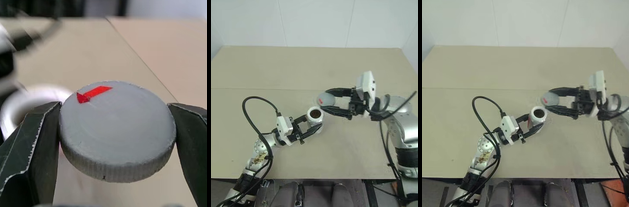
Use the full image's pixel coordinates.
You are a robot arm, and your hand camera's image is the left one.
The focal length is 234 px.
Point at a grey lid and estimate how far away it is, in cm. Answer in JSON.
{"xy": [115, 125], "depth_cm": 9.3}
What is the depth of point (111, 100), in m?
0.105
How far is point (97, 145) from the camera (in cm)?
8.4
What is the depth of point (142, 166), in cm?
7.9
